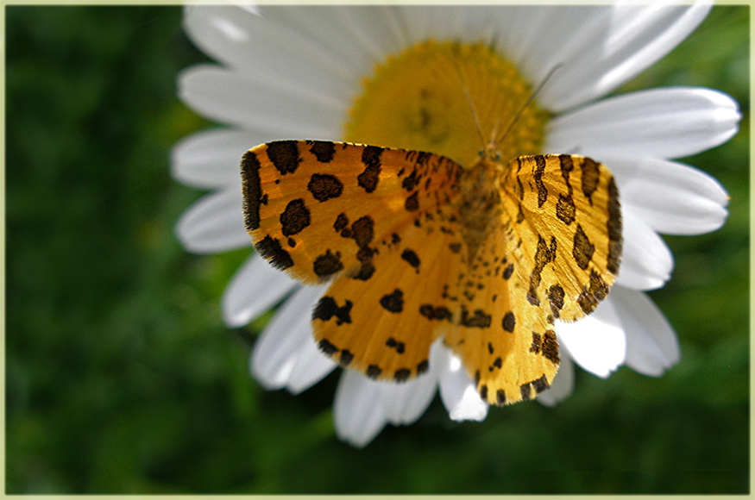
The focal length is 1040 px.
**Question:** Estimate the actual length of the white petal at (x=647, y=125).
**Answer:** 0.016 metres.

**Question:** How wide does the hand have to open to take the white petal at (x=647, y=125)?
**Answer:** 0.005 metres.

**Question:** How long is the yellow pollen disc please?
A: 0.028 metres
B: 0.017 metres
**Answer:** B

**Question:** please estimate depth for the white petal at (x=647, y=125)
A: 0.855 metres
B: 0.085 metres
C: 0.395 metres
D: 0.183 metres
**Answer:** B

